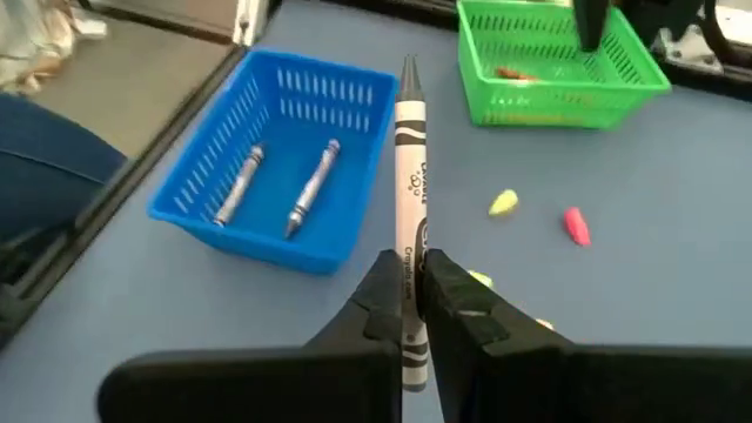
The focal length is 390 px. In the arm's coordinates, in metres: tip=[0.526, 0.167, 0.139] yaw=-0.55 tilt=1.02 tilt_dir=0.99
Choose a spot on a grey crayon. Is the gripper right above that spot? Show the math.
Grey crayon: at (409, 194)
Where the gripper would land: (384, 388)
Offset right in the picture: about -0.003 m
Offset up in the picture: about 0.013 m
Picture right, in the arm's axes = (cos(yaw), sin(yaw)) = (cos(-0.55), sin(-0.55)) = (0.853, -0.523)
Picture up, in the arm's axes = (-sin(yaw), cos(yaw)) = (0.523, 0.853)
Move = offset right * picture right + offset up * picture up = -0.003 * (0.853, -0.523) + 0.013 * (0.523, 0.853) = (0.004, 0.013) m
Goal = tip + move = (0.526, 0.167) + (0.004, 0.013) = (0.530, 0.180) m
Distance to move = sqrt(0.004^2 + 0.013^2) = 0.014 m
Lined up (within 0.02 m)? 0.014 < 0.02, so yes
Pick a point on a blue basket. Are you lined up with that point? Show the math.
Blue basket: at (270, 159)
Where the gripper would land: (384, 388)
Offset right in the picture: about -0.088 m
Offset up in the picture: about 0.159 m
Picture right, in the arm's axes = (cos(yaw), sin(yaw)) = (cos(-0.55), sin(-0.55)) = (0.853, -0.523)
Picture up, in the arm's axes = (-sin(yaw), cos(yaw)) = (0.523, 0.853)
Move = offset right * picture right + offset up * picture up = -0.088 * (0.853, -0.523) + 0.159 * (0.523, 0.853) = (0.008, 0.182) m
Goal = tip + move = (0.526, 0.167) + (0.008, 0.182) = (0.534, 0.349) m
Distance to move = sqrt(0.008^2 + 0.182^2) = 0.182 m
Lined up (within 0.02 m)? 0.182 >= 0.02, so no
